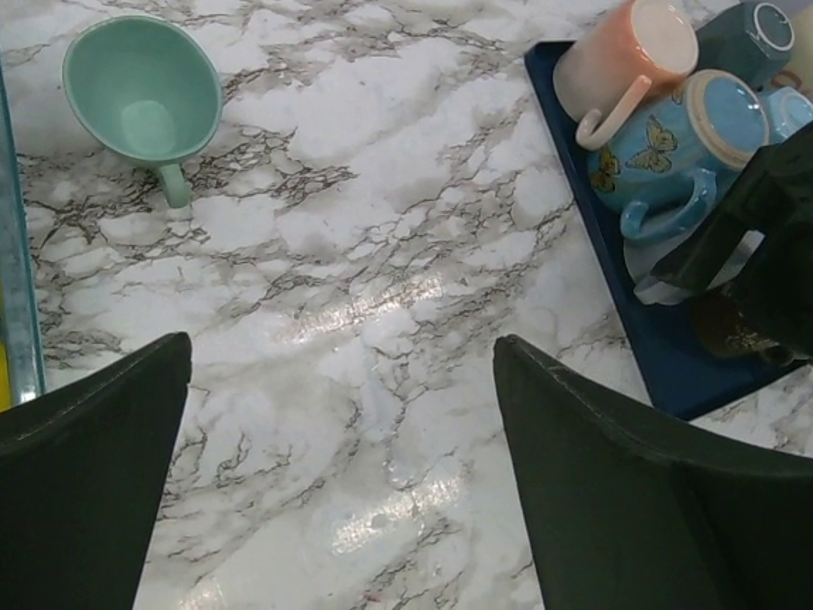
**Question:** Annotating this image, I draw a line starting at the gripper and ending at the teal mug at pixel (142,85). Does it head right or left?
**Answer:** left

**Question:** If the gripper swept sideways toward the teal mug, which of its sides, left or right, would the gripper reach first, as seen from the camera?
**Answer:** right

